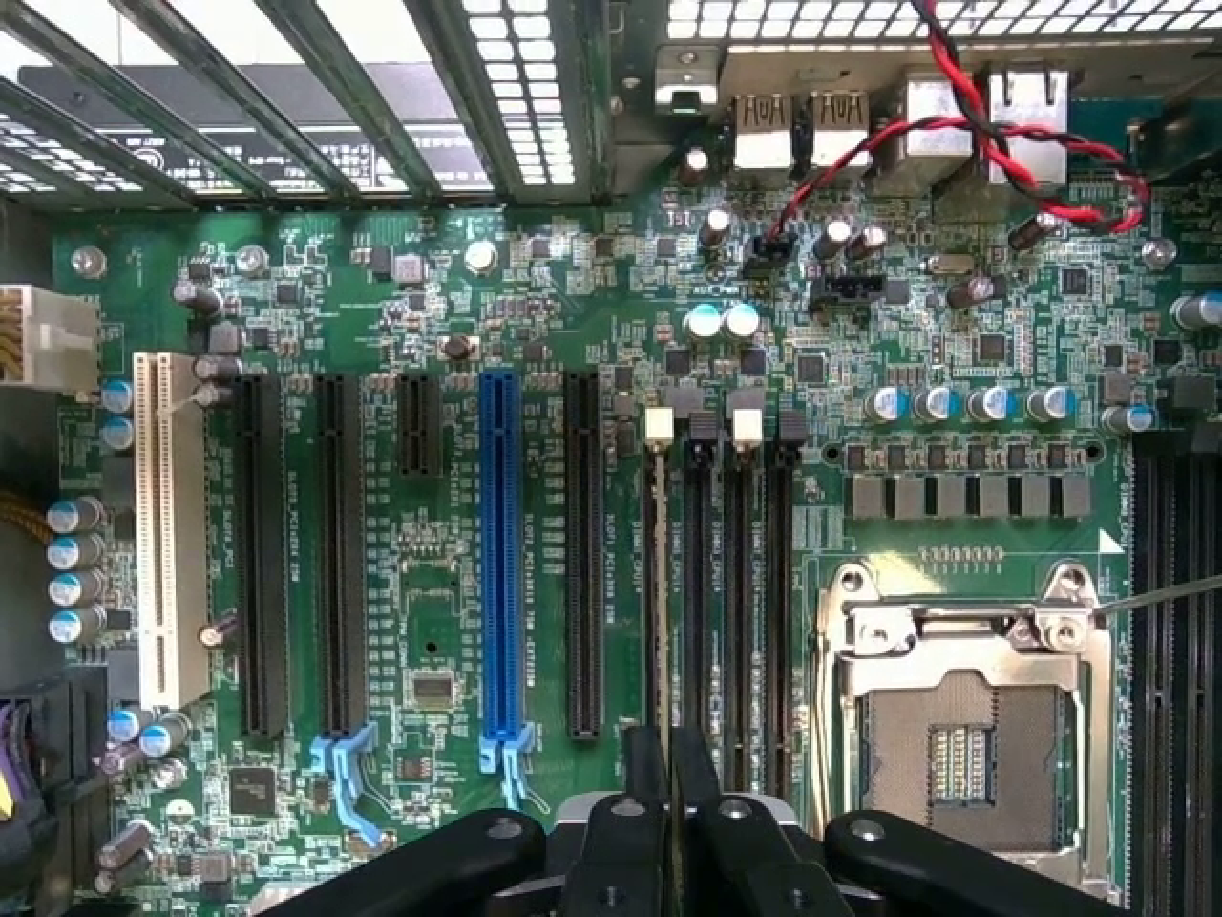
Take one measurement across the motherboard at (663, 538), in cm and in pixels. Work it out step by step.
True span ≈ 26.5 cm
Opposite edges: (102, 548), (1133, 531)
Span in the image = √((1133 - 102)² + (548 - 531)²) = 1031 px
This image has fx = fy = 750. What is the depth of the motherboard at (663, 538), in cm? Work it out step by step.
Depth = focal length × true span / span in the image = 750 × 26.5 / 1031 = 19.3 cm
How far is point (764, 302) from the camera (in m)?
0.191
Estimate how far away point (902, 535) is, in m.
0.192
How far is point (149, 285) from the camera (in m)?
0.191
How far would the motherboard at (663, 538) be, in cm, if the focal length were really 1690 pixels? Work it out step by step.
Depth = focal length × true span / span in the image = 1690 × 26.5 / 1031 = 43.4 cm
